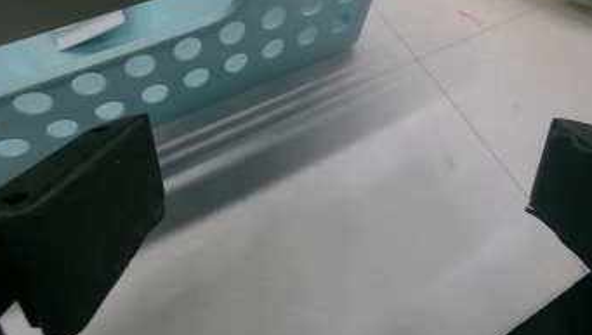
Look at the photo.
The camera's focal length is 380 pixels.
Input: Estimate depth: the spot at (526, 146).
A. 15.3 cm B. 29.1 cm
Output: A
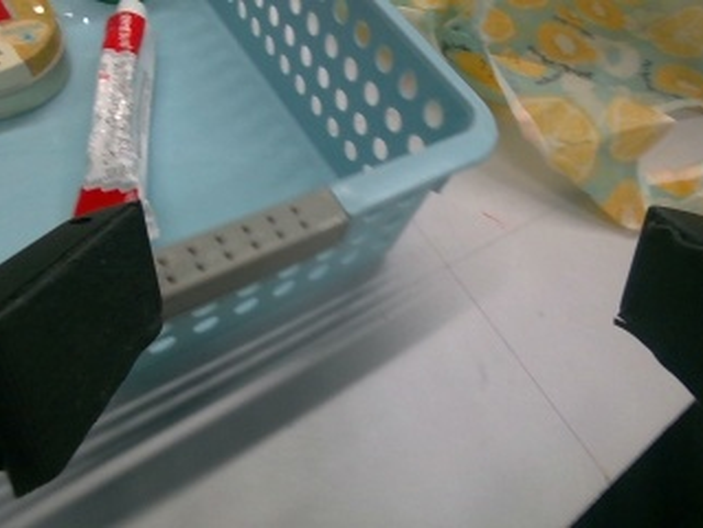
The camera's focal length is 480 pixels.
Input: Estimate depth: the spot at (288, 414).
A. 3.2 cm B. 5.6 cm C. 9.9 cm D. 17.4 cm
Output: D
